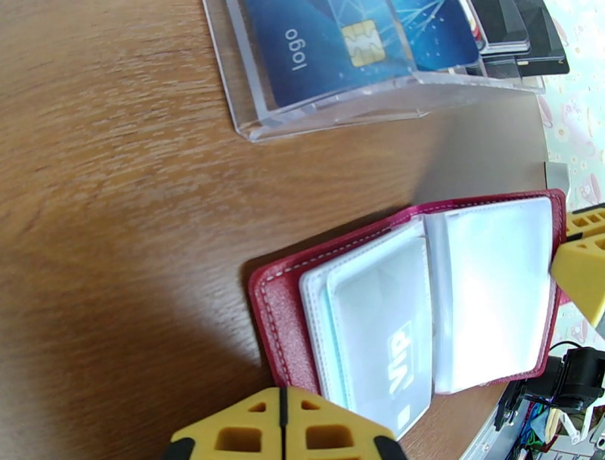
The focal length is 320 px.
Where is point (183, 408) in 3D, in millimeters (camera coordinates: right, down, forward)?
(-29, 46, 74)

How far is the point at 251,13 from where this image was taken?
70 mm

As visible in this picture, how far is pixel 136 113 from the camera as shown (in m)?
0.065

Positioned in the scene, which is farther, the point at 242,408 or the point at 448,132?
the point at 448,132

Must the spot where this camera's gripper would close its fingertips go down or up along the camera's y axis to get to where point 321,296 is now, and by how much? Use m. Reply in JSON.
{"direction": "up", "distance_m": 0.033}

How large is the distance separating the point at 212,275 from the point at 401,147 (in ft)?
0.291

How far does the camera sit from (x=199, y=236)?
0.076 metres

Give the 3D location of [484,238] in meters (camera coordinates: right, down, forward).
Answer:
(0.076, 0.000, 0.107)

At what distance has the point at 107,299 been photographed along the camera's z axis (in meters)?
0.064

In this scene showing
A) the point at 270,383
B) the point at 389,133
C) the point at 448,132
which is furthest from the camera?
the point at 448,132

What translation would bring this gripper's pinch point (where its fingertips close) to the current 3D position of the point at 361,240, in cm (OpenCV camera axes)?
(2.1, -4.8, 1.3)

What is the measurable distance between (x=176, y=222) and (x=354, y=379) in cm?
7.1

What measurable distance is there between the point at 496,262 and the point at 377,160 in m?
0.064

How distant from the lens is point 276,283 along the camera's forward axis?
0.276 ft

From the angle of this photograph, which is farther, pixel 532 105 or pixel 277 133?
pixel 532 105

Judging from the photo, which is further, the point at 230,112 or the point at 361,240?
the point at 361,240

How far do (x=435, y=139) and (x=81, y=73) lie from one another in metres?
0.144

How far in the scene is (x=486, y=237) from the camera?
0.106 metres

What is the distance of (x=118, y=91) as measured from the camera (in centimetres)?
6.2

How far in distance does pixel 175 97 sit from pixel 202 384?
7.5 centimetres

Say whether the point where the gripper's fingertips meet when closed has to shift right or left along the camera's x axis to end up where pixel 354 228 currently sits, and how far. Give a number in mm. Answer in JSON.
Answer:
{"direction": "right", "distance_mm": 19}

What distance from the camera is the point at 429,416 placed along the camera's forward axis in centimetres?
15.4

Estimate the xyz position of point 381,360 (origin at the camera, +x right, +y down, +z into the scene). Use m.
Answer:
(0.032, 0.042, 0.101)

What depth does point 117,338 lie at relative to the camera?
0.065m

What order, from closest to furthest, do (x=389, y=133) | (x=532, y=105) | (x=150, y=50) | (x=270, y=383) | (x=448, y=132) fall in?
1. (x=150, y=50)
2. (x=270, y=383)
3. (x=389, y=133)
4. (x=448, y=132)
5. (x=532, y=105)

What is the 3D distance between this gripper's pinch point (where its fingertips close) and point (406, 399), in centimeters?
5.6

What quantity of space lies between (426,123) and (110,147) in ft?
0.423
